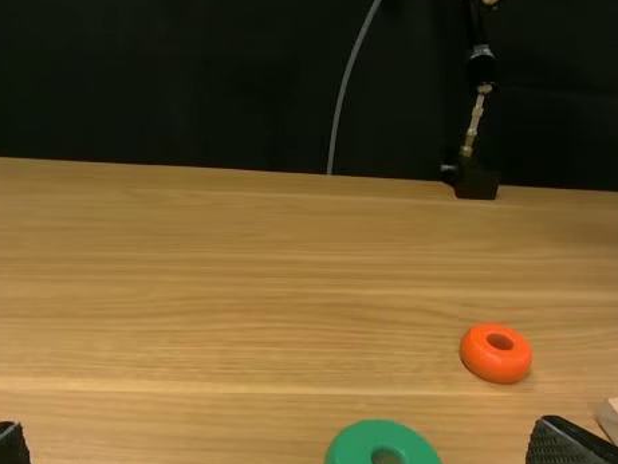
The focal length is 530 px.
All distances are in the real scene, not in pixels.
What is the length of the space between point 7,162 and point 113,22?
8.18 inches

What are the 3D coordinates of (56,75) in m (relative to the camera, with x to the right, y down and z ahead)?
(-0.312, -0.194, 0.636)

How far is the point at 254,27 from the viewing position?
64.0 cm

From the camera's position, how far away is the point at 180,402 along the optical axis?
11.26 inches

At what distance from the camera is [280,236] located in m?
0.48

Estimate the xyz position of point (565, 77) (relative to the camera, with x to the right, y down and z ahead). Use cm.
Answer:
(33.0, -20.0, 71.3)

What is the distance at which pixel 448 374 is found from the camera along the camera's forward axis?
336mm

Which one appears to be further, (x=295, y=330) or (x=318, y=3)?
(x=318, y=3)

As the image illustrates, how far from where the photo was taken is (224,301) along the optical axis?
1.238 ft

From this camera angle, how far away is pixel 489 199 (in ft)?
2.00

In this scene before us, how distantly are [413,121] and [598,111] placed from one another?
25.3 centimetres

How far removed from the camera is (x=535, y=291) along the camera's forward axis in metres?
0.44

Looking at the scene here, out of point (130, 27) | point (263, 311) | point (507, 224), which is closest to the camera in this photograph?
point (263, 311)

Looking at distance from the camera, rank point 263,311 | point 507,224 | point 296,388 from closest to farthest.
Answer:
point 296,388 → point 263,311 → point 507,224

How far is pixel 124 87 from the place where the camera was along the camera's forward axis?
653 mm

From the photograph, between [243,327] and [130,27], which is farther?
[130,27]

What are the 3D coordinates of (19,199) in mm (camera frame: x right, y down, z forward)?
(-278, -32, 486)

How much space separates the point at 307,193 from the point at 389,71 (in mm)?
221

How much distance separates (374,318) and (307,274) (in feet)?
0.23

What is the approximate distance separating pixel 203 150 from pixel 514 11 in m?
0.42

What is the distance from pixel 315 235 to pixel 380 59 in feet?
0.98

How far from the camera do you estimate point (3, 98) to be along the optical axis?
25.15 inches

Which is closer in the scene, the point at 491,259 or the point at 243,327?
the point at 243,327
